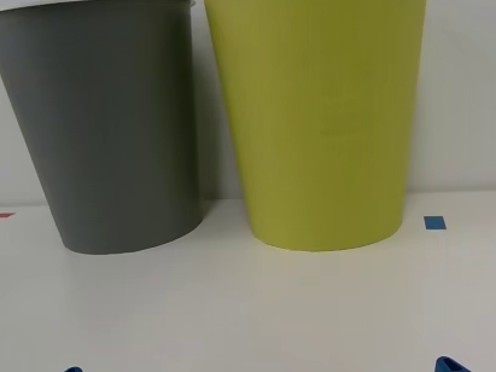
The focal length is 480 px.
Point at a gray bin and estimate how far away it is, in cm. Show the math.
Location: (108, 118)
Endpoints: (85, 0), (96, 253)
Size in pixels = sqrt((96 - 85)**2 + (253 - 0)**2) = 253 px
Real size ~ 23.2 cm
Distance = focal length * real size / size in pixels = 480 * 23.2 / 253 = 44.0 cm
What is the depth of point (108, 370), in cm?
29.7
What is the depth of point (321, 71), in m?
0.367
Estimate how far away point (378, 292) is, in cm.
35.7
